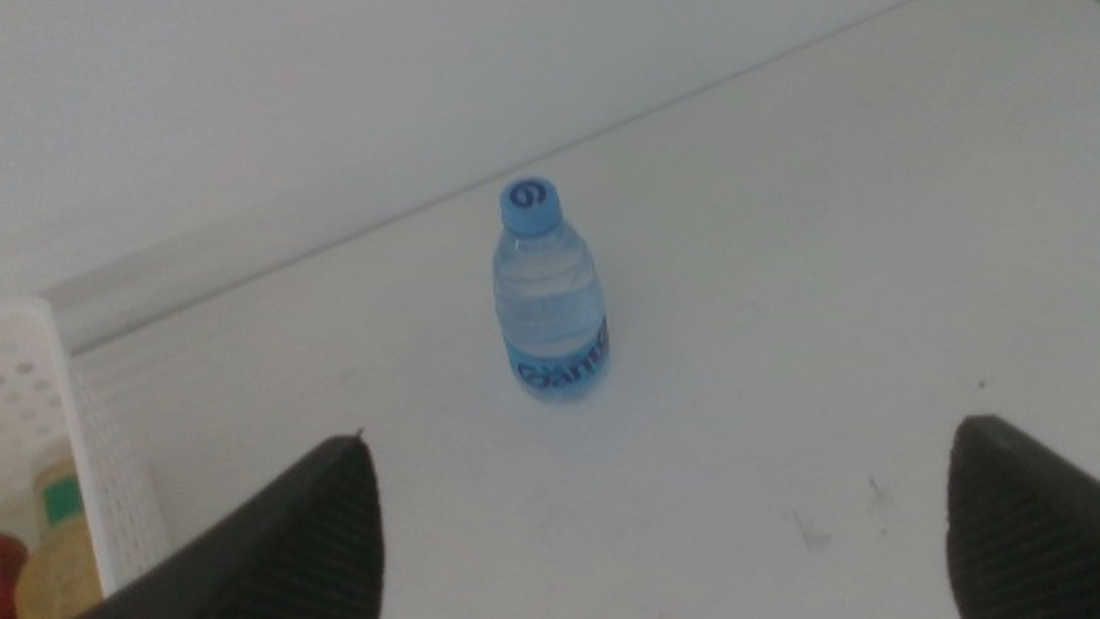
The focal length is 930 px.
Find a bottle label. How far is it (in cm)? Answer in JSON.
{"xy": [550, 374], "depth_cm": 56.9}
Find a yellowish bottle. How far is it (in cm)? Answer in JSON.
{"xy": [60, 593], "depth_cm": 46.8}
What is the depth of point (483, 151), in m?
0.723
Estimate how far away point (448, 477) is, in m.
0.579
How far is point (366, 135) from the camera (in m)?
0.661
